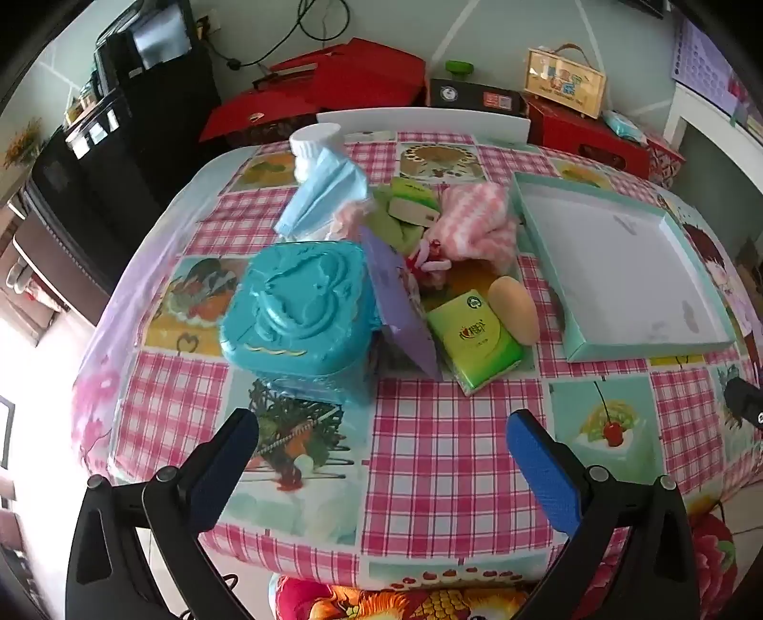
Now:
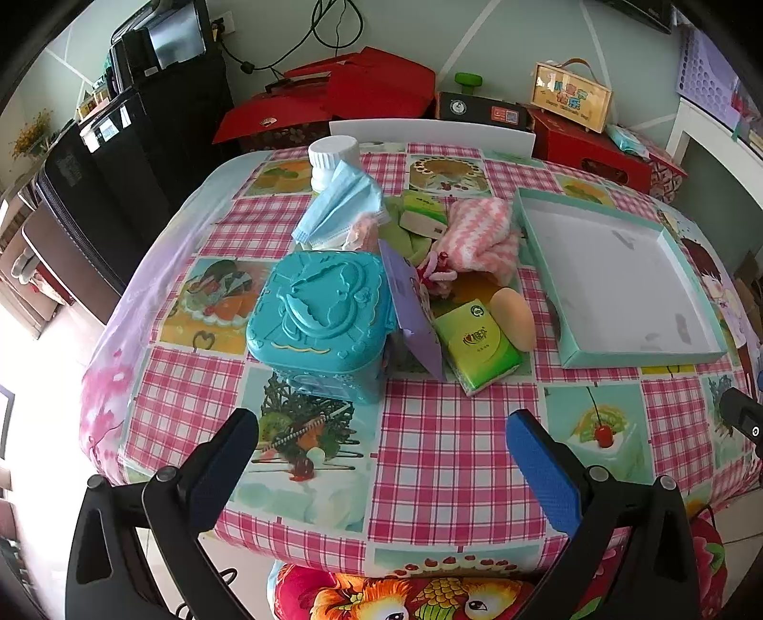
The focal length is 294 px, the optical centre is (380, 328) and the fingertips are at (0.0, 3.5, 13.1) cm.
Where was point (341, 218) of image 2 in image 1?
[327, 208]
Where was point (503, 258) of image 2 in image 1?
[500, 245]
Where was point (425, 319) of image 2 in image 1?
[414, 313]
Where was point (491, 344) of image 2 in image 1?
[491, 338]
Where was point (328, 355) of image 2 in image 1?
[304, 357]
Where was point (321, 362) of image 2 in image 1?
[297, 365]
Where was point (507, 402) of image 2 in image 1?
[509, 400]
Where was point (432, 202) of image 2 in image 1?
[422, 189]
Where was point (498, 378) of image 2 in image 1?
[499, 375]
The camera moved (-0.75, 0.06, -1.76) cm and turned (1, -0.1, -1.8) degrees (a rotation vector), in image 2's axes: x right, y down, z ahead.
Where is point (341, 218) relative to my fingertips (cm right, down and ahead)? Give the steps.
Match in image 1: (327, 208)
Lens distortion: too large to triangulate
Depth by eye ≈ 24.7 cm
Right of the camera ≈ -3.4 cm
Down from the camera ≈ -9.8 cm
From the fingertips = (right, down, depth) - fingertips = (-3.4, -9.8, 24.7) - (0.0, 3.5, 13.1) = (-3.4, -13.3, 11.6) cm
If I closed now, would that point be between the fingertips? no
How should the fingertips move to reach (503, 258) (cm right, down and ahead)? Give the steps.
Match in image 1: (500, 245)
Lens distortion: small
Without the rotation = (500, 245) rotated by (-1, 0.1, 1.8) degrees = (502, 254)
Disparity in y = 254 - 258 = -4 px, too small to triangulate
Depth by eye ≈ 23.8 cm
Right of the camera ≈ 10.9 cm
Down from the camera ≈ -6.2 cm
From the fingertips = (right, down, depth) - fingertips = (10.9, -6.2, 23.8) - (0.0, 3.5, 13.1) = (10.9, -9.7, 10.7) cm
If I closed now, would that point be between the fingertips? no
